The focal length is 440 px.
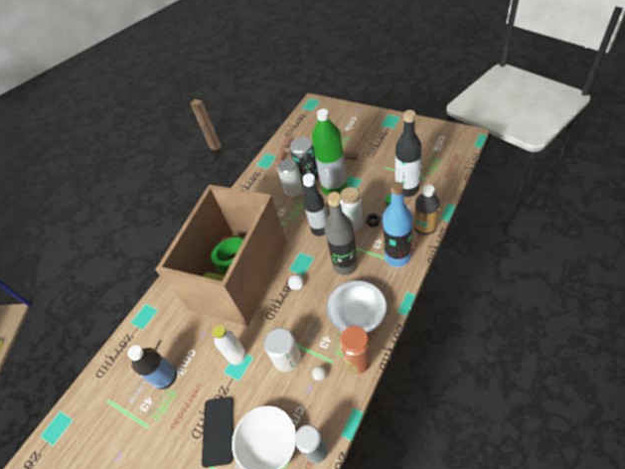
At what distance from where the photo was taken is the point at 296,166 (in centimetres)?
141.5

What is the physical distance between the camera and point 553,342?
168.4 centimetres

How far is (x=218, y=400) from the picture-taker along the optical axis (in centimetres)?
110.6

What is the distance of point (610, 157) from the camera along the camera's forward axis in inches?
85.98

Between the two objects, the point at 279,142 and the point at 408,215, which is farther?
the point at 279,142

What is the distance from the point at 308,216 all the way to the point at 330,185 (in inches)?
6.57

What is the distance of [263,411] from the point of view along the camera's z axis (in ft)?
3.427

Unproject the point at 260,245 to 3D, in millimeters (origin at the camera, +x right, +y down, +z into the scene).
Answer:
(-142, 31, 1209)

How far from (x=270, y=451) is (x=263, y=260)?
487 mm

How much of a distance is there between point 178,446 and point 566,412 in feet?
4.288

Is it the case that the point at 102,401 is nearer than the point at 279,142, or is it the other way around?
the point at 102,401

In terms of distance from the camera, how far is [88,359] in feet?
6.400

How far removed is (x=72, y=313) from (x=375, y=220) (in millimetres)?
1592

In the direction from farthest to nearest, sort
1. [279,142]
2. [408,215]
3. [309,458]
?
[279,142] → [408,215] → [309,458]

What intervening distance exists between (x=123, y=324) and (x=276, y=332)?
51.4 centimetres

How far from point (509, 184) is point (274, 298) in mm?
1483

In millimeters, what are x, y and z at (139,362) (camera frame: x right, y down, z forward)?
(-411, 304, 1047)

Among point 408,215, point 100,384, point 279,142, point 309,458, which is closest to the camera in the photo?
point 309,458

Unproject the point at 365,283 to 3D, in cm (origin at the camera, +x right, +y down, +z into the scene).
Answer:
(14.5, 13.5, 120.5)

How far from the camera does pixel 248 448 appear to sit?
40.35 inches

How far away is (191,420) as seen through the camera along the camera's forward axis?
1095 mm

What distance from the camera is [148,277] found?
7.131 ft
